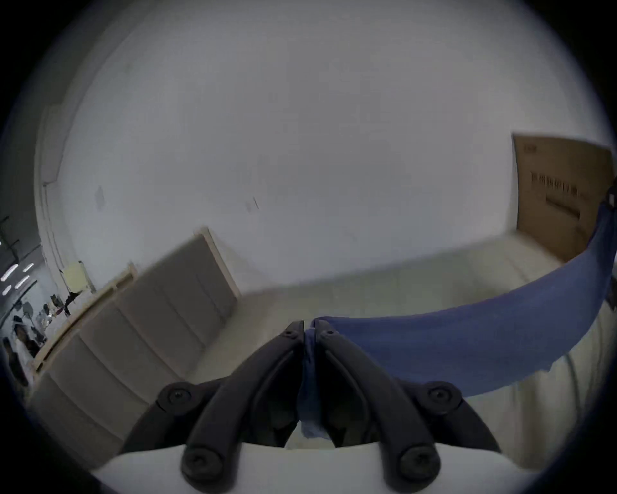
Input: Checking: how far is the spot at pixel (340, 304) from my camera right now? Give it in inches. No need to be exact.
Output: 22 in
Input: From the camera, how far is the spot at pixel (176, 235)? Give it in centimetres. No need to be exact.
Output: 80 cm
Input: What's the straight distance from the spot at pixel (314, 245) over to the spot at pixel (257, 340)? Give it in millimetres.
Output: 408 mm
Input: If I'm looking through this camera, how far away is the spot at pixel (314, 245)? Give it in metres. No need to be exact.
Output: 0.72 m
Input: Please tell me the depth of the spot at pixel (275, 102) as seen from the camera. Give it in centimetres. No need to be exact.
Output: 51 cm
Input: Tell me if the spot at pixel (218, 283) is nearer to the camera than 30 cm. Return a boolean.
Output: False
